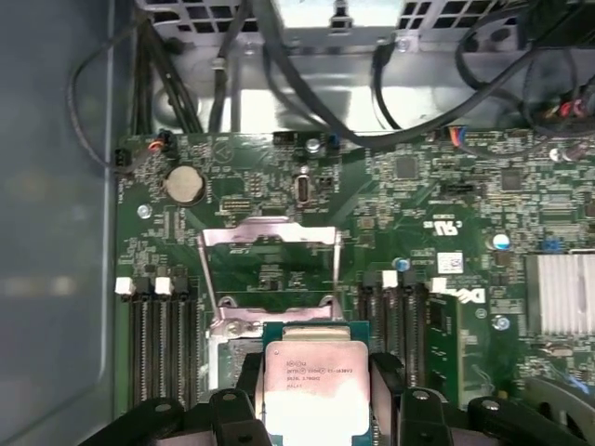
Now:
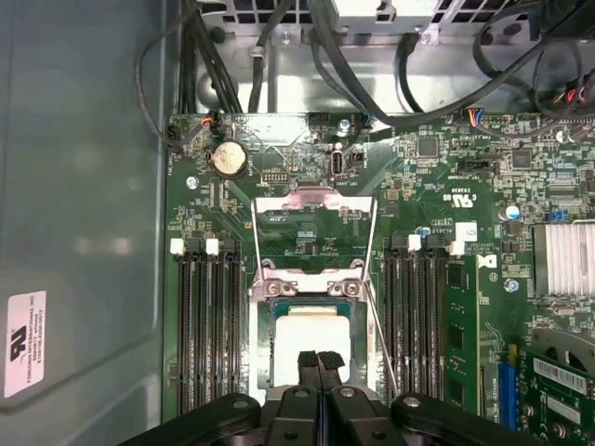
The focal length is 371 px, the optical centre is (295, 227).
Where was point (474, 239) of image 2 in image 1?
[459, 270]
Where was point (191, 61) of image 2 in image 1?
[145, 75]
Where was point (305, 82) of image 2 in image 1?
[273, 96]
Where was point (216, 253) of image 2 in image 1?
[167, 292]
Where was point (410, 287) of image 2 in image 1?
[387, 326]
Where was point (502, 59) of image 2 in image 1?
[489, 67]
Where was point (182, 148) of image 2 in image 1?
[134, 173]
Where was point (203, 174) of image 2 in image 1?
[156, 202]
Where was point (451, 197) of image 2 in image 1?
[432, 224]
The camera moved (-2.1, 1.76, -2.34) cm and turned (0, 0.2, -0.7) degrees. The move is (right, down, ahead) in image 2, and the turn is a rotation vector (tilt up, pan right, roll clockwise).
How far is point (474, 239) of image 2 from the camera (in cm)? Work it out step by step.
Same point in image 1: (459, 270)
Lens distortion: small
Corrected for the turn = (459, 270) rotated by (0, -0.2, 0.7) degrees = (457, 272)
Parallax in y = 272 - 239 = 33 px
Pixels from centre = 272 - 227 = 45 px
Depth = (focal length * move down - pixels from centre * move ahead) / parallax = (371 * 1.76 - 45 * (-2.34)) / 33 = (652.96 - (-105.3)) / 33 = 758.26 / 33 = 23.0 cm
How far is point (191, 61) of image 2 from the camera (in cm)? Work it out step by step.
Same point in image 1: (145, 75)
Lens distortion: small
Corrected for the turn = (145, 75) rotated by (0, -0.2, 0.7) degrees = (145, 73)
Parallax in x = 145 - 191 = -46 px
Pixels from centre = 145 - 295 = -150 px
Depth = (focal length * move right - pixels from centre * move ahead) / parallax = (371 * (-2.1) - (-150) * (-2.34)) / (-46) = (-779.1 - 351) / (-46) = -1130.1 / (-46) = 24.6 cm
